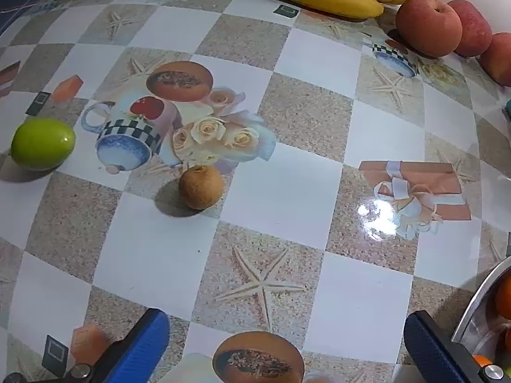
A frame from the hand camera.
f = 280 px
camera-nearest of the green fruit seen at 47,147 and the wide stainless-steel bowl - the green fruit
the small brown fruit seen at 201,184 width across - 1.0 inches
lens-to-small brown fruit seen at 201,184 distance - 5.8 inches
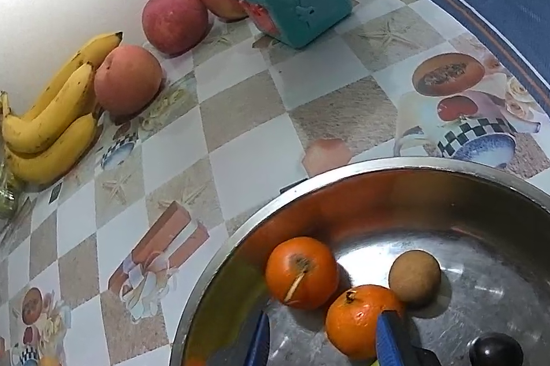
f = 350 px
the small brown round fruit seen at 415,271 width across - 1.0 inches
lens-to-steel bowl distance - 6.2 inches
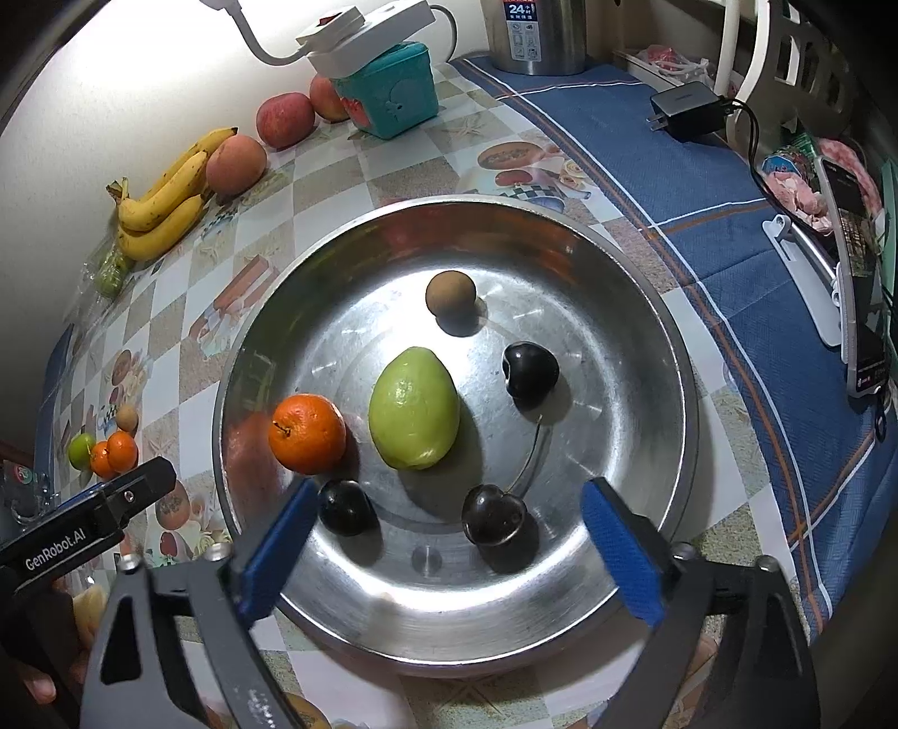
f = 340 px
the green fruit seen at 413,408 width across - 1.5 inches
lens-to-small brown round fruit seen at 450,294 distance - 6.5 inches
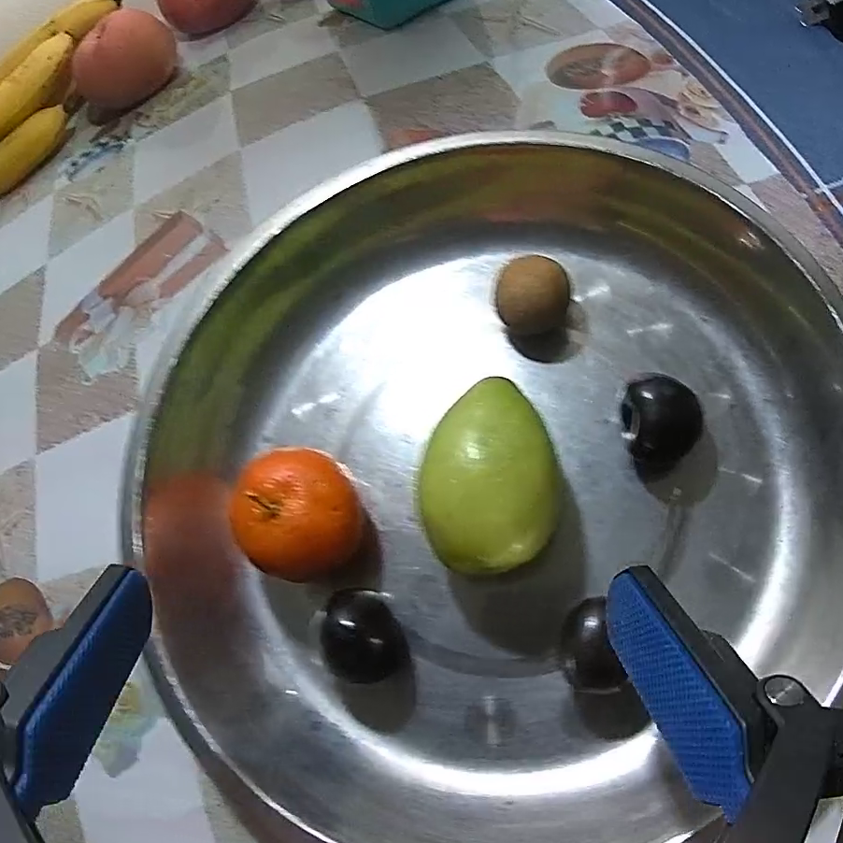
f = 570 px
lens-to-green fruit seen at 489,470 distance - 5.5 inches
